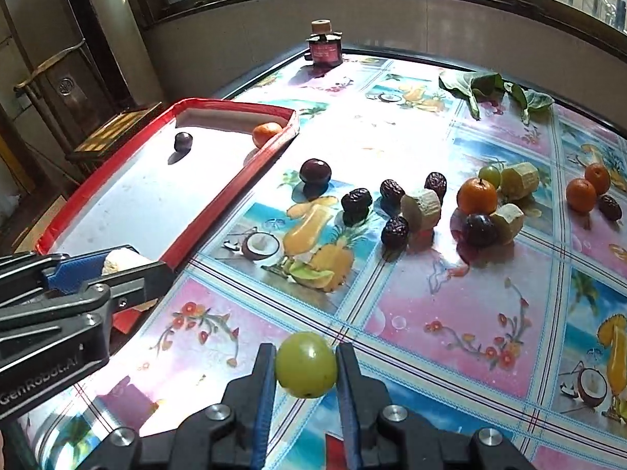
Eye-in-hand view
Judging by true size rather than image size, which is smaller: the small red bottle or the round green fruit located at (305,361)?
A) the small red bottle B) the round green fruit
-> B
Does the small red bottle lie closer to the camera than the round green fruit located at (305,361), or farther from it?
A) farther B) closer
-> A
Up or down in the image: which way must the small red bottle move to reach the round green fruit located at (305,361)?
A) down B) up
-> A
